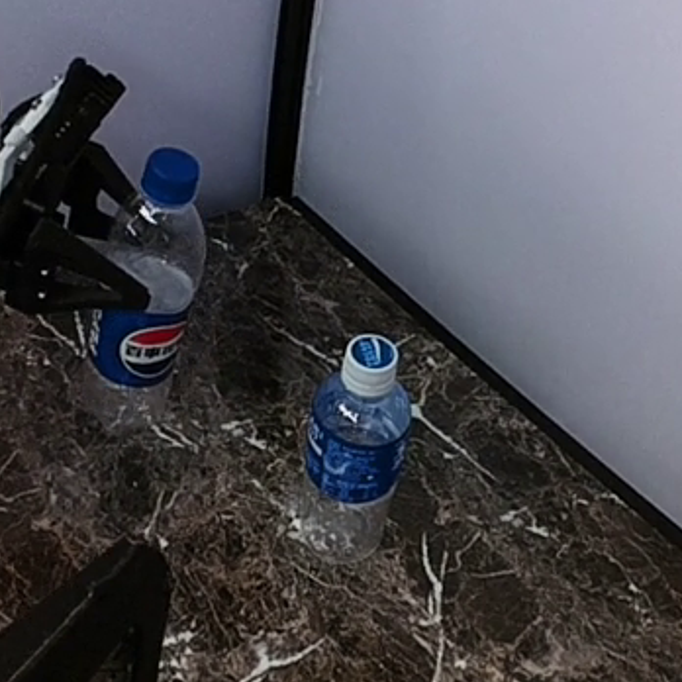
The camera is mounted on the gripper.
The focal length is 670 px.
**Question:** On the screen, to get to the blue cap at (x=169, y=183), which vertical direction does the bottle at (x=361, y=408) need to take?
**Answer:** Up.

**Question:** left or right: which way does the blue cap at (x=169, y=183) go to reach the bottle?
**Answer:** Right.

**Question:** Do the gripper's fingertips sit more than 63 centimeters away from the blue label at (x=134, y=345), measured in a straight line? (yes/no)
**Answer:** No.

